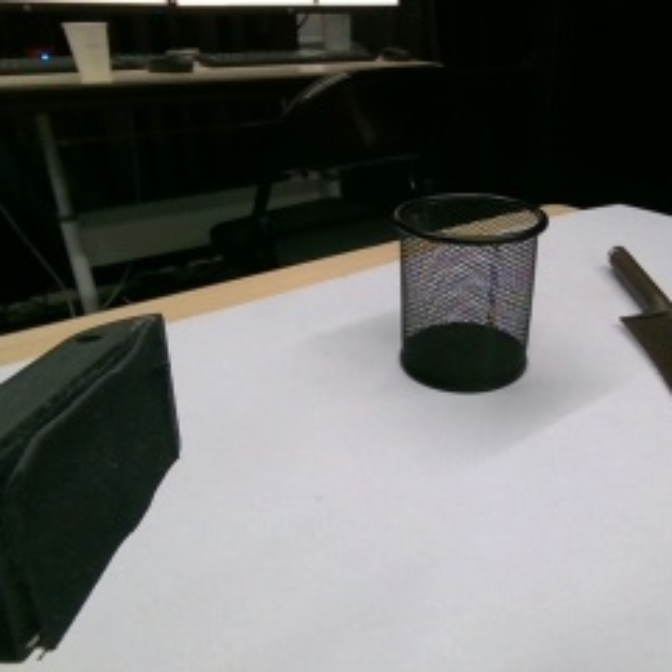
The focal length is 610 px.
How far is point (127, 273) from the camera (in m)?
1.95
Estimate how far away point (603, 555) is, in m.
0.26
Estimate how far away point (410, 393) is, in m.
0.37
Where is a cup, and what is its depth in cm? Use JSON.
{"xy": [466, 292], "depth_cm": 34.1}
